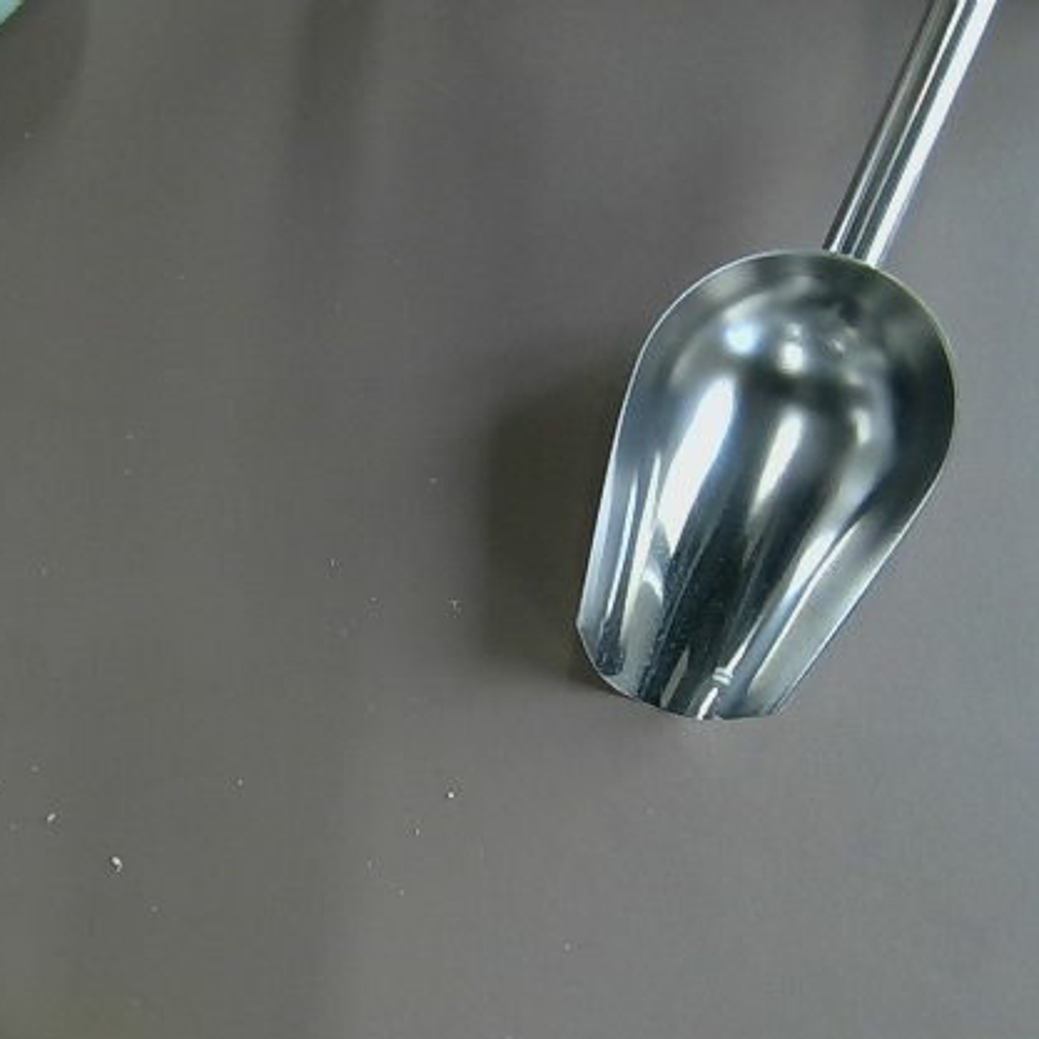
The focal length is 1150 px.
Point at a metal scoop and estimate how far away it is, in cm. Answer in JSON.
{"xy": [788, 412], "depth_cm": 36.5}
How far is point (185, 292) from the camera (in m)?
0.40
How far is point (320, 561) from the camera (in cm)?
38.9
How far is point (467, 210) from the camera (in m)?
0.40
